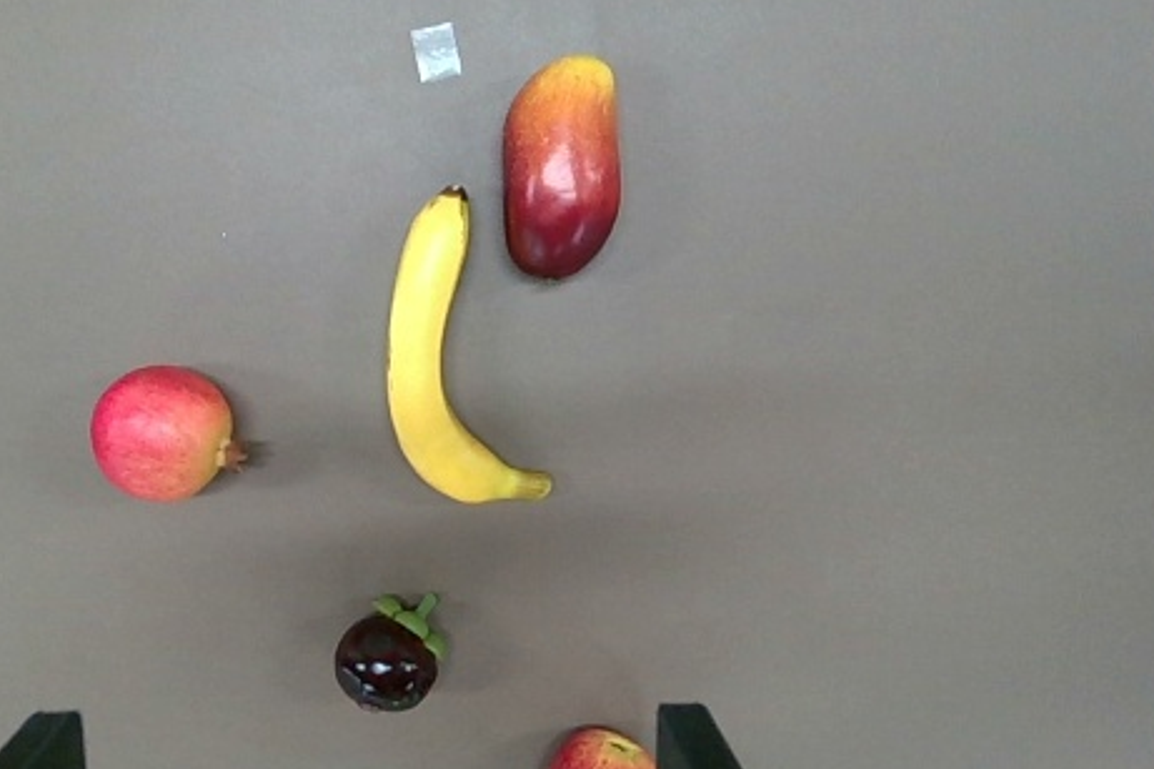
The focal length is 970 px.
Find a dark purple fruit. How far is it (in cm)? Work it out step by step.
Pixel: (389, 655)
Edges: (390, 597), (390, 710)
Apparent size = 710 - 597 = 113 px
Real size: about 6.5 cm
Depth = focal length * real size / apparent size = 970 * 6.5 / 113 = 55.8 cm
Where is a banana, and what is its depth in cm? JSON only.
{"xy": [444, 452], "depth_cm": 55.8}
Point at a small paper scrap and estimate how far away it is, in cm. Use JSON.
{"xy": [439, 63], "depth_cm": 55.6}
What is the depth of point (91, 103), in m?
0.564
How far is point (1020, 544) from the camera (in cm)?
59.1
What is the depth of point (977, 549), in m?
0.593
